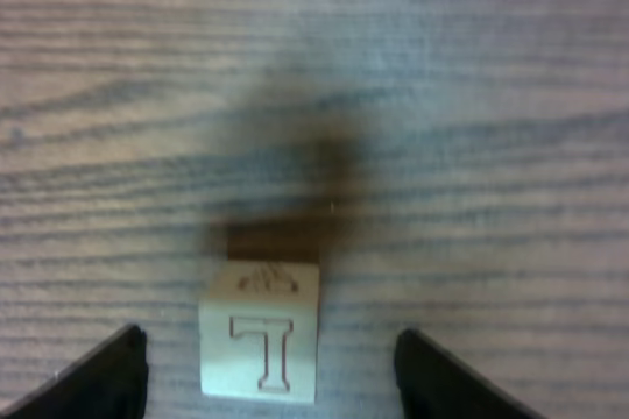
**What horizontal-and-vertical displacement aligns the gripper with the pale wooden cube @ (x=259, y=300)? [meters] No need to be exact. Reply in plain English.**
You'd go 0.01 m to the left and 0.01 m up.

